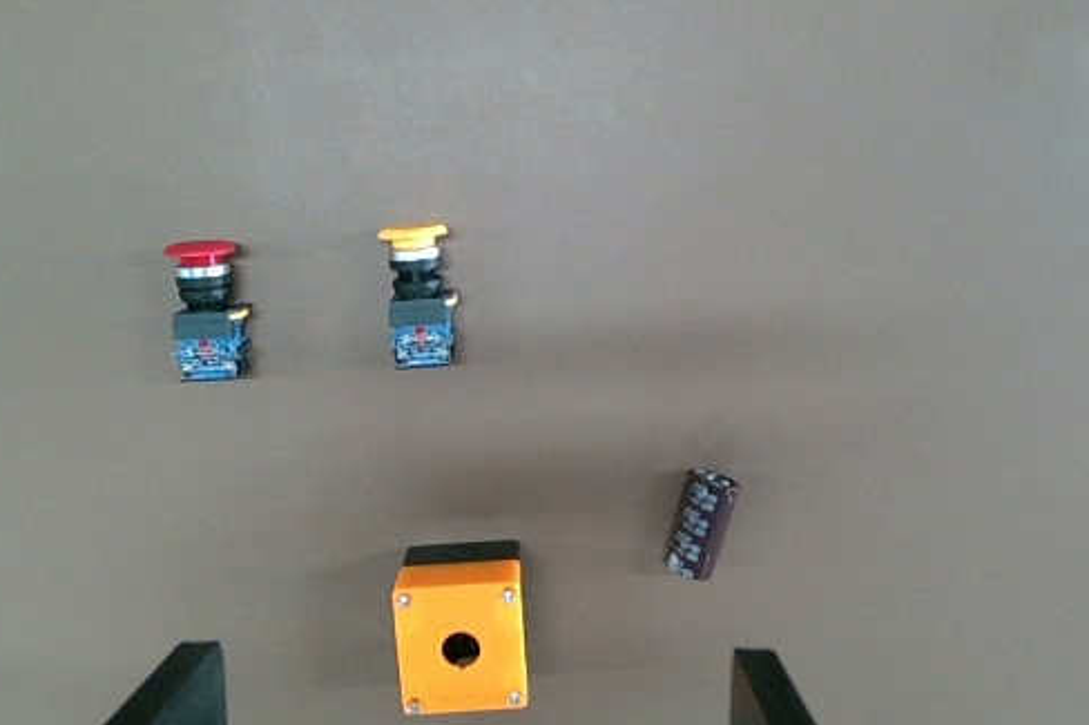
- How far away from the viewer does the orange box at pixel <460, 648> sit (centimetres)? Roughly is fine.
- 51cm.
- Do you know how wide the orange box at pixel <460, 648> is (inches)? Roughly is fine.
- 3in.
